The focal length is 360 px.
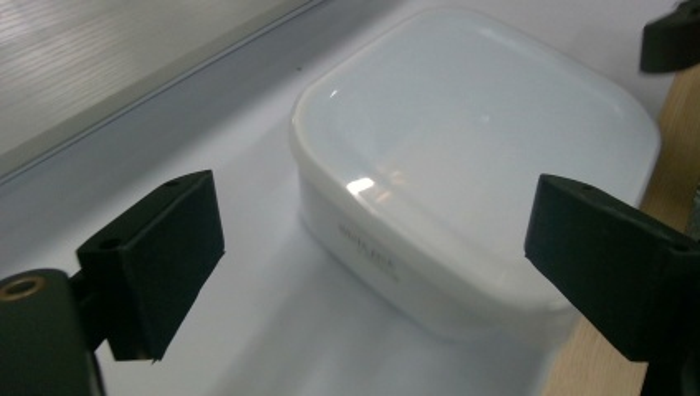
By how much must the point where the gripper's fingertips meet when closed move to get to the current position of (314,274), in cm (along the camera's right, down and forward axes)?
(-2.6, 3.2, 5.0)

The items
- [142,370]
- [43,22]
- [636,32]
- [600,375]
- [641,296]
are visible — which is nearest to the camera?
[641,296]

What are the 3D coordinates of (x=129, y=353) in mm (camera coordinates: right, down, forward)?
(-41, 29, 66)

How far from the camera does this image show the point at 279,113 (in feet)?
0.689

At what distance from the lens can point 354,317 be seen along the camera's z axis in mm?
153

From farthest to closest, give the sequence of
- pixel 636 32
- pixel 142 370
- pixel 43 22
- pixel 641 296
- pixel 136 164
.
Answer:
pixel 636 32, pixel 43 22, pixel 136 164, pixel 142 370, pixel 641 296

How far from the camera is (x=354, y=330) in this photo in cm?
15.0

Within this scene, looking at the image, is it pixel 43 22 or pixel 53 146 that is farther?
pixel 43 22

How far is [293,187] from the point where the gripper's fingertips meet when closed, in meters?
0.083

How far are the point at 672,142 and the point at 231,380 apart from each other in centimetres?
31.5

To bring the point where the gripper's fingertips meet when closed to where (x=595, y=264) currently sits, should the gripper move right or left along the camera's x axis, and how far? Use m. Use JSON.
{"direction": "right", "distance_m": 0.042}

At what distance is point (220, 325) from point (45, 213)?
98mm

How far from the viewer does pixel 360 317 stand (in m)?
0.153

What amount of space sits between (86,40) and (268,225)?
0.155m

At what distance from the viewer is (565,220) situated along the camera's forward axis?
83mm

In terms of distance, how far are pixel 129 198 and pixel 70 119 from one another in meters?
0.050

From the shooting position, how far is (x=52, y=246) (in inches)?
6.07

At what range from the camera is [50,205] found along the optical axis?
164 millimetres

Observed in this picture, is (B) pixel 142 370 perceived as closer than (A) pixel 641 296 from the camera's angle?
No

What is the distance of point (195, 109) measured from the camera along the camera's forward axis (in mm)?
204

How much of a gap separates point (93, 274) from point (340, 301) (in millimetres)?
106

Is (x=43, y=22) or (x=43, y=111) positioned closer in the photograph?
(x=43, y=111)

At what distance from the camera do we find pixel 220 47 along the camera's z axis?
22.1cm

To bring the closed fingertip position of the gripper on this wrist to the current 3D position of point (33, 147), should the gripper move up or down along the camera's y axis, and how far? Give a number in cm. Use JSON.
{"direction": "up", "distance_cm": 2.6}

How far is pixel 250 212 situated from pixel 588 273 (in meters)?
0.140

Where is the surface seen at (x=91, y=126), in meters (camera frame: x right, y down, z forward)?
(-0.133, -0.037, 0.183)

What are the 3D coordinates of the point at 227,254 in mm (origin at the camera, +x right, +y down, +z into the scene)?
(-55, 25, 161)
